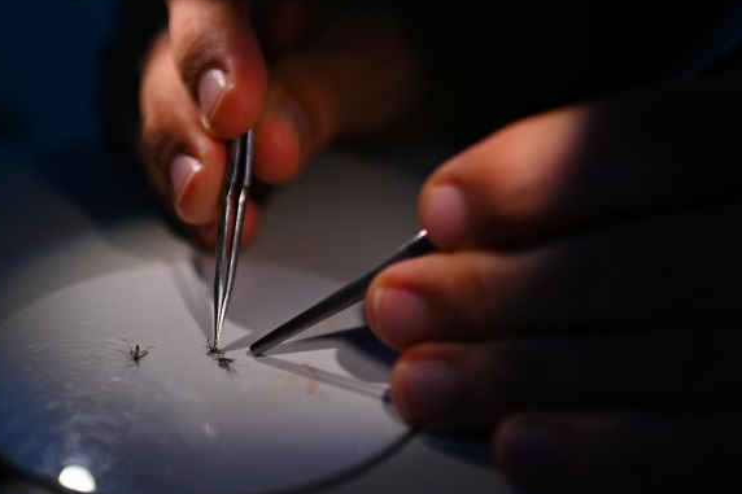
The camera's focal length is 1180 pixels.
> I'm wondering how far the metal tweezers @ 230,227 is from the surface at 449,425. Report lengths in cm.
7 cm
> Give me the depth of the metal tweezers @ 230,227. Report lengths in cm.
25 cm
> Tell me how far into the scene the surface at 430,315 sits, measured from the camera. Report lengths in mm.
218 mm
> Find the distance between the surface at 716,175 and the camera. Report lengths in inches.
8 in
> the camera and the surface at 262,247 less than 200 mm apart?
no
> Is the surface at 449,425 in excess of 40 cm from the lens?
no
